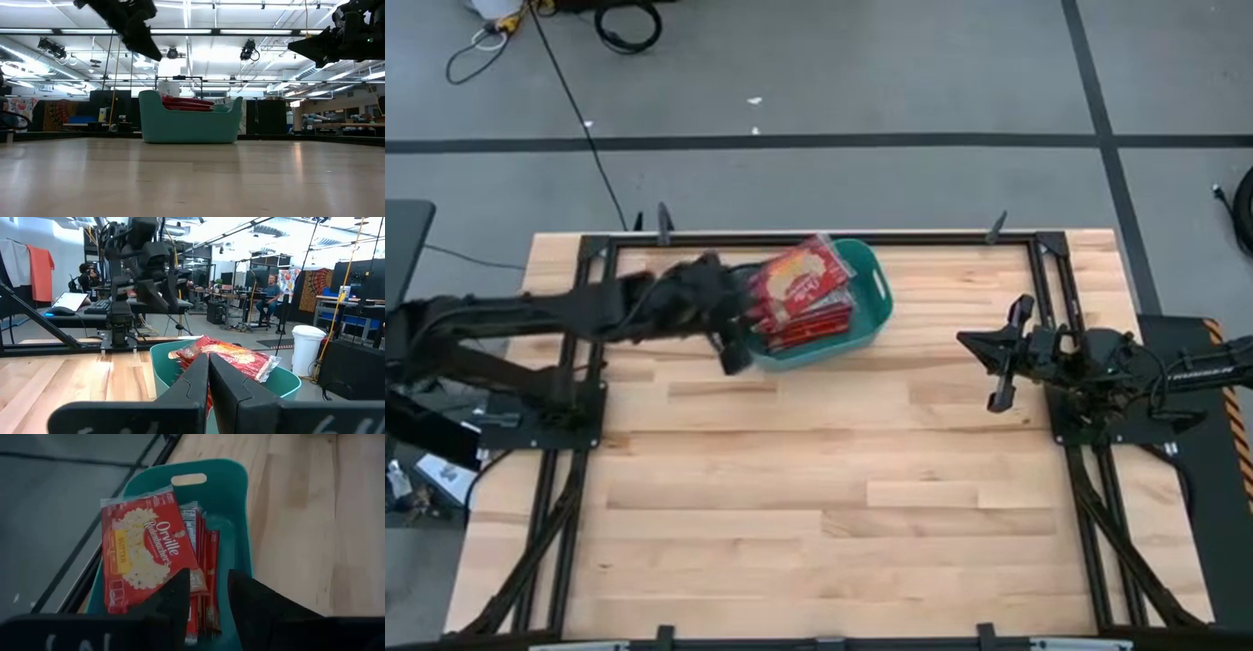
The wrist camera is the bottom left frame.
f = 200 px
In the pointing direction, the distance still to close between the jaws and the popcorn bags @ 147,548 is 11.4 cm.
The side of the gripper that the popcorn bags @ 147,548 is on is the left.
